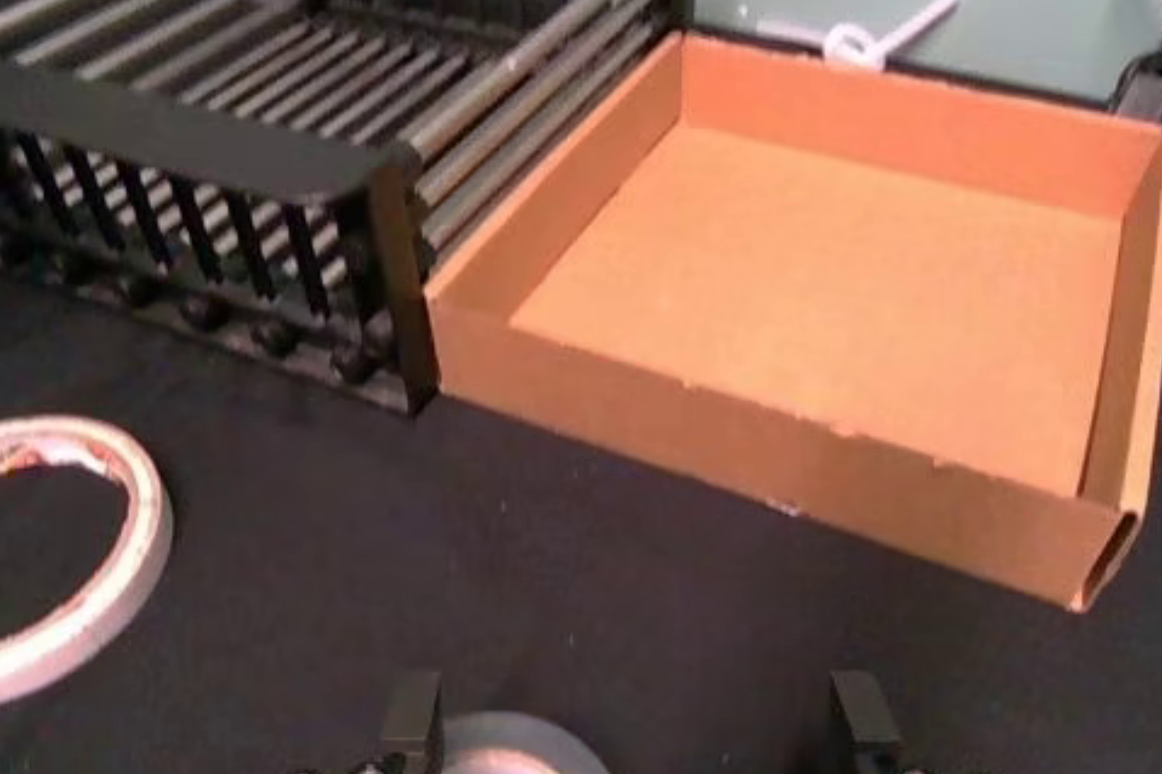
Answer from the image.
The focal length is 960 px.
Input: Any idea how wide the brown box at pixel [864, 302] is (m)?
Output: 0.202 m.
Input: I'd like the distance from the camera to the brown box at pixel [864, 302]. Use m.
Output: 0.337 m.
